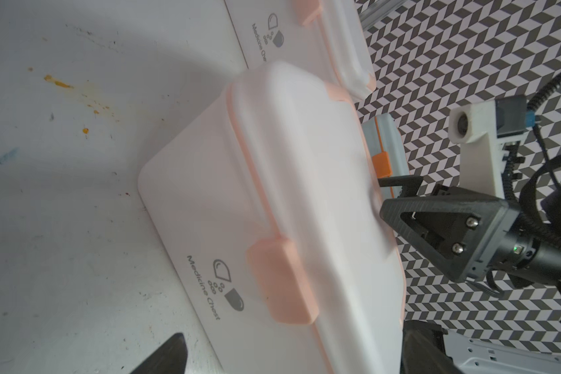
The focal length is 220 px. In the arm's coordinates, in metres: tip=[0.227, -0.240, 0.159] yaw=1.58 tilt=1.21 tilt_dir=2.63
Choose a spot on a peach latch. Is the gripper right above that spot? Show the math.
Peach latch: pixel (282, 281)
Going straight down, the gripper lands at: (136, 335)
Error right in the image ≈ 0.016 m
Error up in the image ≈ 0.025 m
Image right, in the arm's axes = (cos(yaw), sin(yaw)) = (cos(1.58), sin(1.58)) = (-0.009, 1.000)
Image up, in the arm's axes = (-sin(yaw), cos(yaw)) = (-1.000, -0.009)
Move = error right * image right + error up * image up = 0.016 * (-0.009, 1.000) + 0.025 * (-1.000, -0.009) = (-0.025, 0.016) m
Target = tip + move = (0.227, -0.240) + (-0.025, 0.016) = (0.202, -0.224) m
Distance to move = sqrt((-0.025)^2 + 0.016^2) = 0.030 m
Lined up (within 0.02 m)? 0.030 >= 0.02, so no
